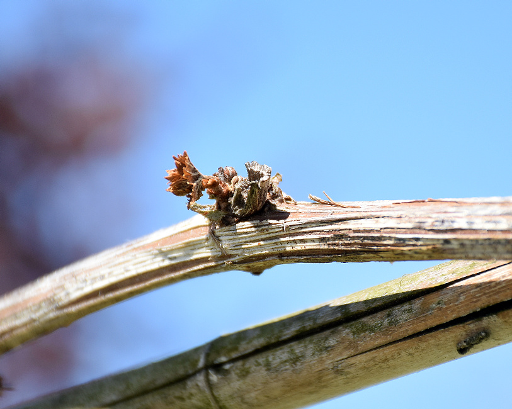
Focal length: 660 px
camera to the dried plant debris near (227, 190) distance pls
4.1 inches

What distance separates the point at (381, 244) from the camera?
3.7 inches

Find the real distance, not the image one, between the dried plant debris near (227, 190) and the point at (347, 226).
0.8 inches

distance from camera to the point at (287, 328)?
4.6 inches

How far back from the lens is the point at (347, 226)?
3.8 inches

How far is it from the point at (274, 241) over to the point at (287, 328)?
0.9 inches

At what distance from the camera does the point at (274, 241) appear?
4.0 inches

